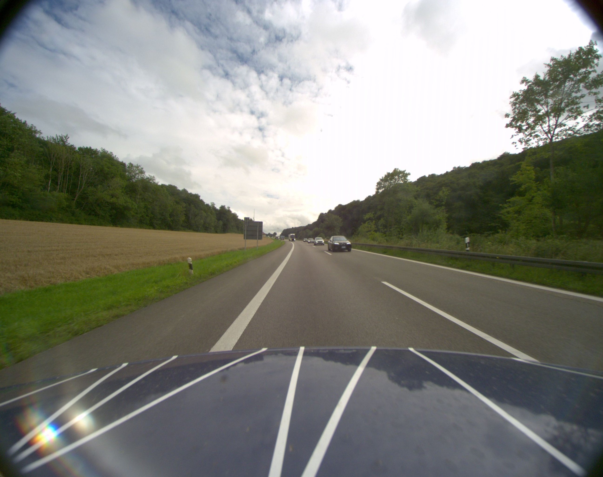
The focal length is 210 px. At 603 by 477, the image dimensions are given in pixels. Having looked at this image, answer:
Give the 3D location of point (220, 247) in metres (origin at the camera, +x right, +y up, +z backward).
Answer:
(-12.49, -1.06, -32.33)

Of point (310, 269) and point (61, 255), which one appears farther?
point (61, 255)

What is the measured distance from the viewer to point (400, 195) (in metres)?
49.7

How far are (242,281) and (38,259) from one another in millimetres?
11805

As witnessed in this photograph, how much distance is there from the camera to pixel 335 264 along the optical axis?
41.7 feet

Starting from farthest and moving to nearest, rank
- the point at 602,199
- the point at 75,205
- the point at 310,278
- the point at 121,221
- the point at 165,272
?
the point at 121,221
the point at 75,205
the point at 602,199
the point at 165,272
the point at 310,278

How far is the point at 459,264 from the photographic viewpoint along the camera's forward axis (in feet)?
32.8

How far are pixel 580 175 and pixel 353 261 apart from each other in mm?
18847

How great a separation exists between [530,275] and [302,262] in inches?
421

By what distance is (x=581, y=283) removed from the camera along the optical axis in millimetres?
5881

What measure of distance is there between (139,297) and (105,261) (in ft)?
35.3

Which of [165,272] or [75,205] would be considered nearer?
[165,272]

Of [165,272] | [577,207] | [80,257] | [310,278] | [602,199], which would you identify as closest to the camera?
[310,278]

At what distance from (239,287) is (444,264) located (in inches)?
397

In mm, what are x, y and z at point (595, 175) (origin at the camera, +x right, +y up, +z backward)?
(22085, 4933, -15991)

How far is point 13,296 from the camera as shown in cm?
680

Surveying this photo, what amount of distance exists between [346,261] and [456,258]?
610 centimetres

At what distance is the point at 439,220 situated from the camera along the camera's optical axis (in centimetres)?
3744

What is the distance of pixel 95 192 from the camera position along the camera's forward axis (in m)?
62.7

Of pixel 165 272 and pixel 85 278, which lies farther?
pixel 165 272

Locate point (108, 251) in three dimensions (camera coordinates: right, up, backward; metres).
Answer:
(-15.17, -0.82, -16.52)

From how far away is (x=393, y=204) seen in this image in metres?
54.0

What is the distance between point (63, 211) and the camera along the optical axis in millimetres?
55358
